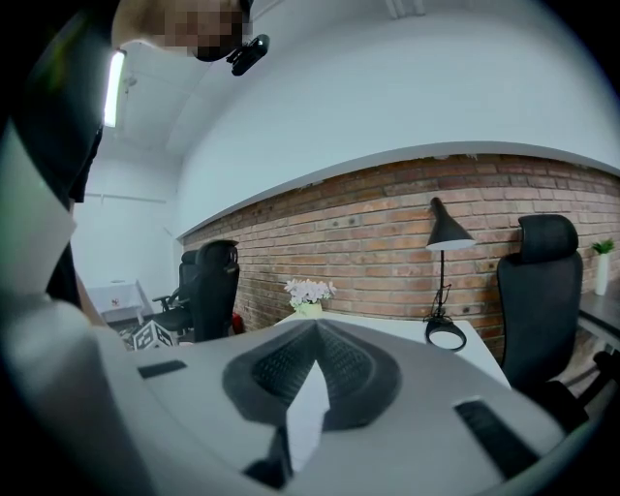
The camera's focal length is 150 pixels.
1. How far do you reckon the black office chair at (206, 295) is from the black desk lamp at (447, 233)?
Approx. 95.1 cm
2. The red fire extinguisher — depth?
Approx. 117.5 cm
